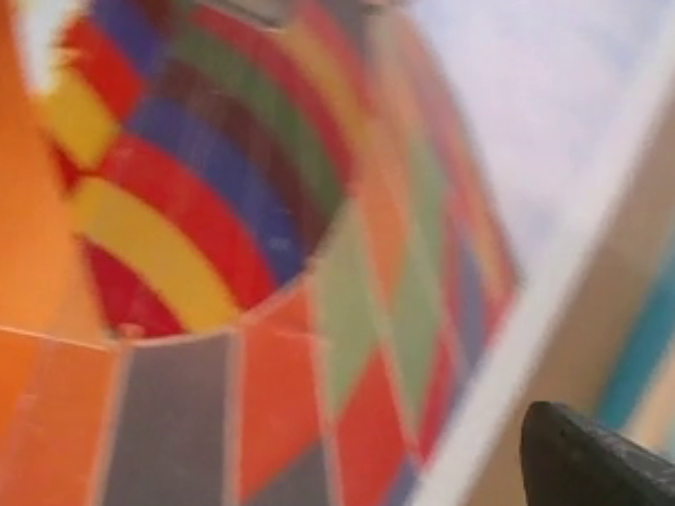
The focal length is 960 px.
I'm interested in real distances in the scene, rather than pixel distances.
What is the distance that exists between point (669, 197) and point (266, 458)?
0.170m

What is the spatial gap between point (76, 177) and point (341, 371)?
9.2 cm

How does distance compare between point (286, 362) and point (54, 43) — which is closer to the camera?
point (54, 43)

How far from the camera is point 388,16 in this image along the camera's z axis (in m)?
0.274

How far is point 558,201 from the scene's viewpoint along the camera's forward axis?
1.016 ft

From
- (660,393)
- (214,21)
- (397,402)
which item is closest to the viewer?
(214,21)

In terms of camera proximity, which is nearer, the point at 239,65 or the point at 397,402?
the point at 239,65

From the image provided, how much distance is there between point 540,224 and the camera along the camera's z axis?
1.004ft

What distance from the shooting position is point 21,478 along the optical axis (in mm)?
222

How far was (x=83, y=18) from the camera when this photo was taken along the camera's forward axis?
0.229 meters

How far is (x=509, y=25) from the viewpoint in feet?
0.975

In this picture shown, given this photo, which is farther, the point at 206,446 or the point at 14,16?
the point at 206,446

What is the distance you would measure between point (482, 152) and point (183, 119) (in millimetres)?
96

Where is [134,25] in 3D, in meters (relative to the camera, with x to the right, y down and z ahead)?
(-0.050, -0.056, 0.236)

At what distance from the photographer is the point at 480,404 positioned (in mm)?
296

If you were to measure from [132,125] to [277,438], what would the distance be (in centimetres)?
9.2

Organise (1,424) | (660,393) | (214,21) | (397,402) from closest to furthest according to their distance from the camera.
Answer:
(1,424) < (214,21) < (397,402) < (660,393)

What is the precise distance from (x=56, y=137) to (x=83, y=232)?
0.078 feet

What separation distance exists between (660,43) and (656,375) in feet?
0.360

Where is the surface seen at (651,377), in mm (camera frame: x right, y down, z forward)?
(100, 41, 316)

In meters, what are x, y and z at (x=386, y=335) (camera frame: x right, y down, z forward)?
(0.013, 0.024, 0.277)

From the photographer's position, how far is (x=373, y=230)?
0.898 feet

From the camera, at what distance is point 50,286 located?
22.5 centimetres
